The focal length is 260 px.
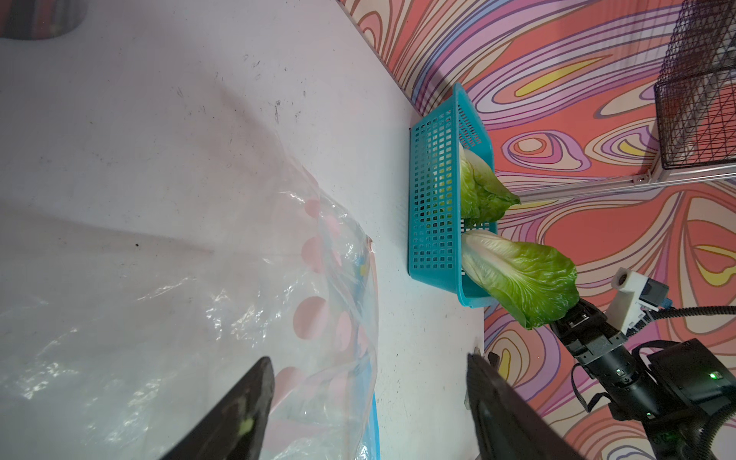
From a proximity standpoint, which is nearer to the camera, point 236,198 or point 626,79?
point 236,198

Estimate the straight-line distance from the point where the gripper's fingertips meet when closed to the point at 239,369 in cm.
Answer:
17.9

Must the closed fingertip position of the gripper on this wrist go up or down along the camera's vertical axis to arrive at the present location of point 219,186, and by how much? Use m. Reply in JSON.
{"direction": "up", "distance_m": 0.082}

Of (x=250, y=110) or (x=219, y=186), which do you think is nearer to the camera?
(x=219, y=186)

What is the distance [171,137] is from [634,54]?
0.681 metres

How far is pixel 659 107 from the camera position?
0.418 meters

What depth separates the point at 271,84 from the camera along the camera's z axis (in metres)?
0.269

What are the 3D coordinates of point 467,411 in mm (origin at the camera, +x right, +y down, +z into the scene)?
(240, 428, 632)

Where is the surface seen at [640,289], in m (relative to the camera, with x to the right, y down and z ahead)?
(0.375, 0.082, 0.355)

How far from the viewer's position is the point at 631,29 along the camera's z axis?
402mm

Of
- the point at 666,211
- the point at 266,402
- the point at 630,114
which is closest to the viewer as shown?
the point at 266,402

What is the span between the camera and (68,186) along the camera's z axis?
151 mm

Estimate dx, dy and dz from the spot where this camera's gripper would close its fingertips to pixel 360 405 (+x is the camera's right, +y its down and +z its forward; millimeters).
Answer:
(-11, 169, 240)

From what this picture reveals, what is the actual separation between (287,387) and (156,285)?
0.494 ft

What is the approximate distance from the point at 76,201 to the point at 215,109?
0.114 m

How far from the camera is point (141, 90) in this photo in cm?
18.2

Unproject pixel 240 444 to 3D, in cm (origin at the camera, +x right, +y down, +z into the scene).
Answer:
(-3.8, 5.9, 7.5)

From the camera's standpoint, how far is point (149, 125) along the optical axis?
184 mm

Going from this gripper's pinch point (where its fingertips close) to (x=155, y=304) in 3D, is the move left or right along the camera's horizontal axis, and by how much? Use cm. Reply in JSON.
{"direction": "left", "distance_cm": 14.9}

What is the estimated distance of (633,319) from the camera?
1.156 feet

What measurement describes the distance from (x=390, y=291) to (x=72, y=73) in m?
0.384

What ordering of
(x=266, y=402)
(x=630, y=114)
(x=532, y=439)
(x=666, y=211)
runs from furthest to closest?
(x=666, y=211) → (x=630, y=114) → (x=266, y=402) → (x=532, y=439)

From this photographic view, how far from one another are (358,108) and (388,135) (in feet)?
0.272

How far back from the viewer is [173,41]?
0.200 meters

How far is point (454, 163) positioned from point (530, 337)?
25.56 inches

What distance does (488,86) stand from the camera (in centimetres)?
52.5

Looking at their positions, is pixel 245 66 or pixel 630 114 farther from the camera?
pixel 630 114
